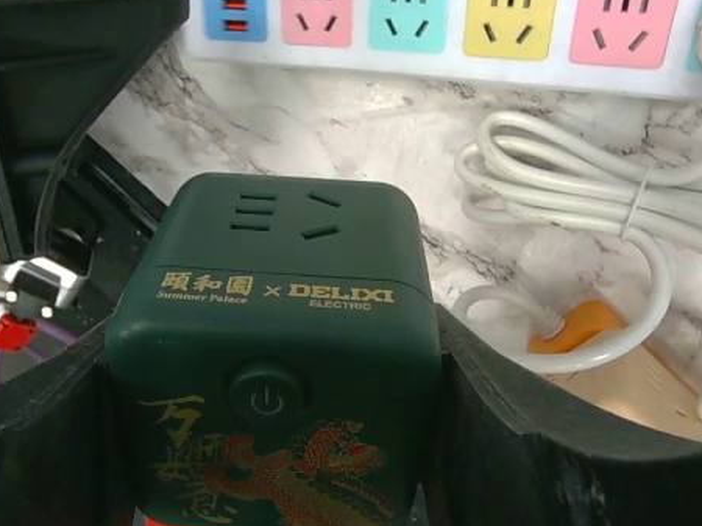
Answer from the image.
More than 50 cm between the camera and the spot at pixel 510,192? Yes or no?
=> No
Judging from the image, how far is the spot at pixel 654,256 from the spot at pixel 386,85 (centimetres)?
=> Approx. 14.5 cm
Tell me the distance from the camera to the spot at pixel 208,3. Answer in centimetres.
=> Approx. 28.9 cm
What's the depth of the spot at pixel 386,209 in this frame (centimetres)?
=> Approx. 13.2 cm
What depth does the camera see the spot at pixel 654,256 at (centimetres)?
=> Approx. 25.1 cm
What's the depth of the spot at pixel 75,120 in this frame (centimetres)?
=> Approx. 22.7 cm
